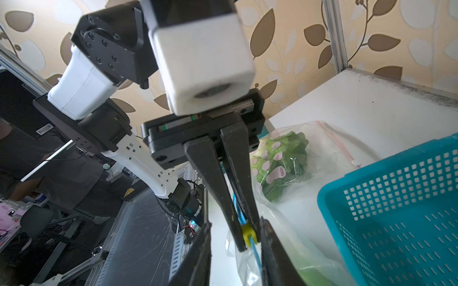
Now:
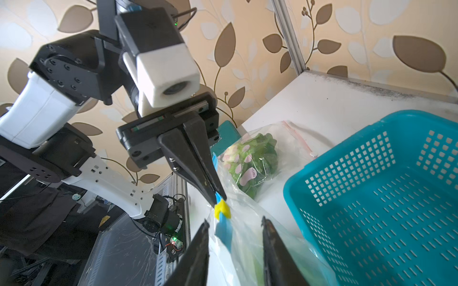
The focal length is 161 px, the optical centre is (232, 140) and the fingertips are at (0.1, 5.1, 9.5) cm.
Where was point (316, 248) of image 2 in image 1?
[354, 268]
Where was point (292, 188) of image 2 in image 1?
[329, 196]
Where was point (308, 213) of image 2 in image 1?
[343, 226]
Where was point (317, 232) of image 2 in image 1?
[354, 250]
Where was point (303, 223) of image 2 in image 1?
[340, 237]
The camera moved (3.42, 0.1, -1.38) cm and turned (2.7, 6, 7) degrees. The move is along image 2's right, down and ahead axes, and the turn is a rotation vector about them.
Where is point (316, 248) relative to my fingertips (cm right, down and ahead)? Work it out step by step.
Match in image 1: (354, 268)
Lens distortion: small
With the camera's turn undone = (354, 268) rotated by (-2.7, -6, -7) degrees = (347, 256)
Shift in x = 347 - 316 = 31 px
Pixels from centre = 347 - 232 = 115 px
Depth = (focal length * move right - pixels from centre * move ahead) / shift = (161 * 3.42 - 115 * (-1.38)) / 31 = (550.62 - (-158.7)) / 31 = 709.32 / 31 = 22.9 cm
Right of the camera ~ 11.9 cm
Down from the camera ~ 14.5 cm
From the fingertips = (right, down, depth) - fingertips = (11.9, 14.5, 22.9) - (0.1, 5.1, 9.5) = (11.8, 9.4, 13.4) cm
Would the fingertips close on that exact spot? no
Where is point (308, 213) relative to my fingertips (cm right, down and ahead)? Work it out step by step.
Match in image 1: (343, 226)
Lens distortion: small
With the camera's turn undone = (343, 226) rotated by (-2.7, -6, -7) degrees = (331, 217)
Shift in x = 331 - 308 = 23 px
Pixels from centre = 331 - 232 = 99 px
Depth = (focal length * move right - pixels from centre * move ahead) / shift = (161 * 3.42 - 99 * (-1.38)) / 23 = (550.62 - (-136.62)) / 23 = 687.24 / 23 = 29.9 cm
Right of the camera ~ 14.0 cm
Down from the camera ~ 12.7 cm
From the fingertips = (right, down, depth) - fingertips = (14.0, 12.7, 29.9) - (0.1, 5.1, 9.5) = (13.9, 7.6, 20.4) cm
Would the fingertips close on that exact spot? no
